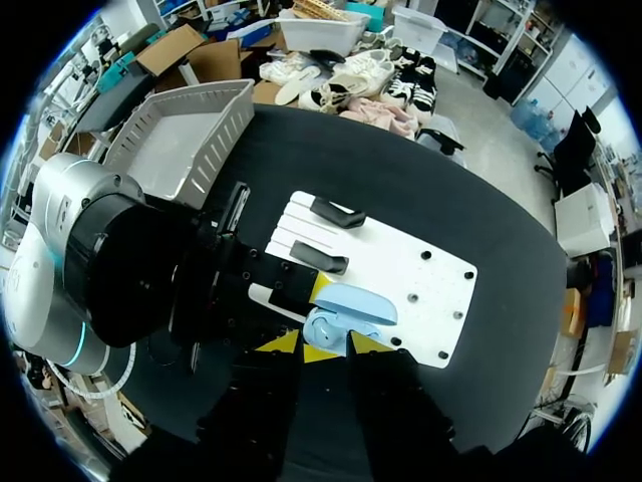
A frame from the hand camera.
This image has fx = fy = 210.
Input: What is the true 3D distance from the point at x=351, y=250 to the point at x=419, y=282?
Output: About 10.3 cm
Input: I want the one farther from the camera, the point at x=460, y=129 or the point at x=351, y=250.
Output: The point at x=460, y=129
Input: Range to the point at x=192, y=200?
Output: About 26.2 cm
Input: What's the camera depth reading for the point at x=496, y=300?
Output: About 26.2 cm
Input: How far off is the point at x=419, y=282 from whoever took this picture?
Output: About 26.2 cm
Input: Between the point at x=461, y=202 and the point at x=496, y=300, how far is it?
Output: About 17.7 cm
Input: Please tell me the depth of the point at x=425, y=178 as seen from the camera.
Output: About 30.1 cm
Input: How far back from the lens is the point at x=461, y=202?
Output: About 29.4 cm
